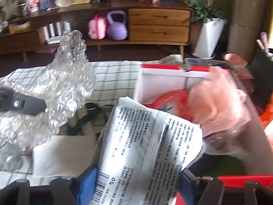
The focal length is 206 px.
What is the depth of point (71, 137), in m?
0.398
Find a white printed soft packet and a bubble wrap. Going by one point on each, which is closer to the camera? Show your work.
White printed soft packet: pixel (148, 148), depth ≈ 13.5 cm
Bubble wrap: pixel (65, 79), depth ≈ 17.1 cm
Compare the depths: 13.5 < 17.1
Answer: white printed soft packet
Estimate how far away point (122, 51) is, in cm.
186.0
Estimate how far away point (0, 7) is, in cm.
167.7
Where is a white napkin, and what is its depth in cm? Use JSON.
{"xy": [60, 153], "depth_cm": 37.7}
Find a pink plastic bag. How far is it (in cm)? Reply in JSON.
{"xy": [219, 98], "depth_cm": 31.4}
